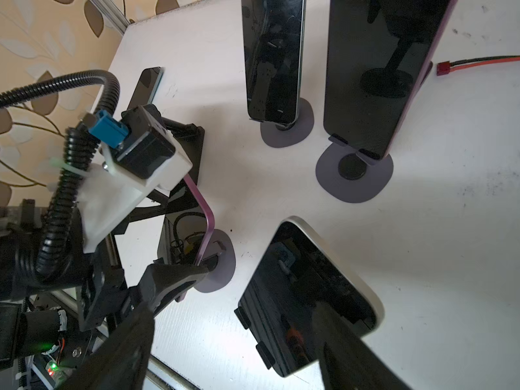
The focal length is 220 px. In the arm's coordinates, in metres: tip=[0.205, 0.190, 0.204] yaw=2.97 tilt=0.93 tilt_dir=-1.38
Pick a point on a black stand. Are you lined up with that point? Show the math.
Black stand: at (278, 136)
Where the gripper would land if it went straight down: (279, 303)
Error right in the picture ≈ -0.011 m
Error up in the picture ≈ 0.214 m
Picture right, in the arm's axes = (cos(yaw), sin(yaw)) = (cos(2.97), sin(2.97)) = (-0.985, 0.171)
Picture up, in the arm's axes = (-sin(yaw), cos(yaw)) = (-0.171, -0.985)
Move = error right * picture right + error up * picture up = -0.011 * (-0.985, 0.171) + 0.214 * (-0.171, -0.985) = (-0.026, -0.213) m
Goal = tip + move = (0.205, 0.190) + (-0.026, -0.213) = (0.179, -0.023) m
Length of the move = sqrt((-0.026)^2 + (-0.213)^2) = 0.215 m
Lined up (within 0.02 m)? 0.215 >= 0.02, so no
